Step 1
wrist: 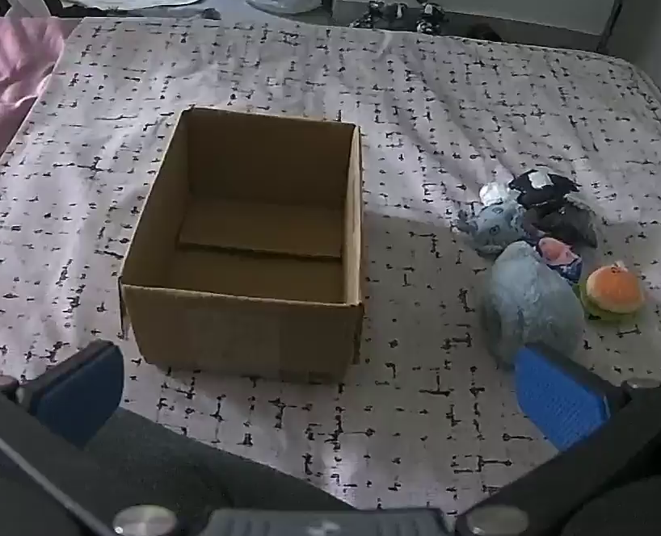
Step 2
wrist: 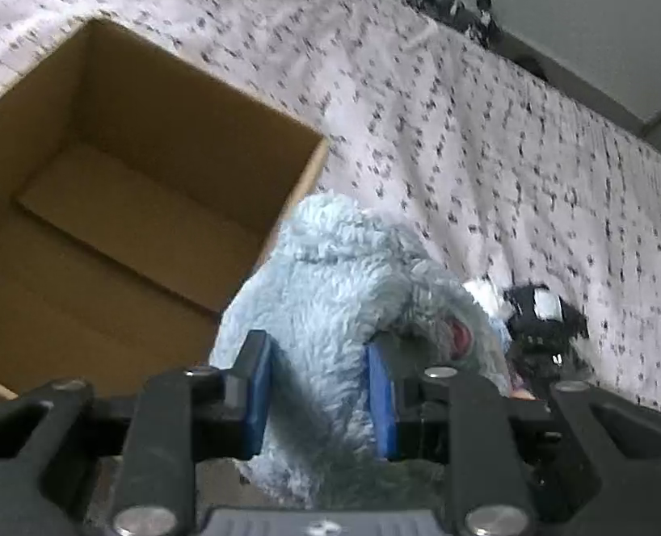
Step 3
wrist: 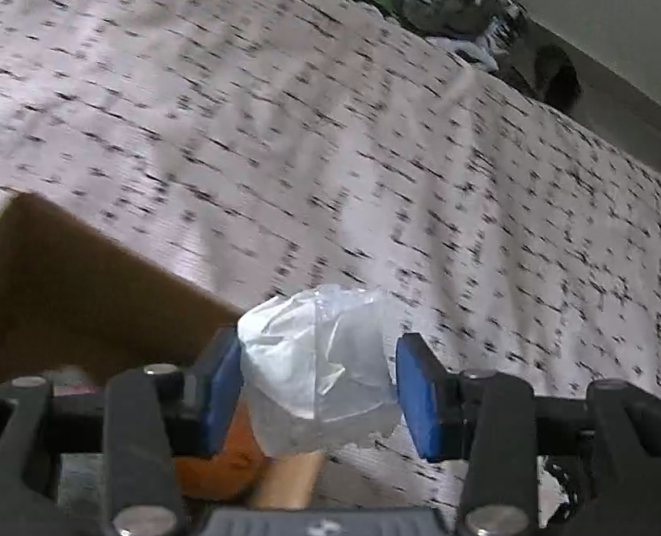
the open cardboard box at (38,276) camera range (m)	0.244
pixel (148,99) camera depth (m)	0.356
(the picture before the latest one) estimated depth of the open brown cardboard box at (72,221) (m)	0.305
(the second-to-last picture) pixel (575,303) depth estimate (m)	0.467
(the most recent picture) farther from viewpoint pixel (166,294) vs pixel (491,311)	pixel (491,311)
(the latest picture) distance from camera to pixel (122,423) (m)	0.084
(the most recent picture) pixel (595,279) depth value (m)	0.448
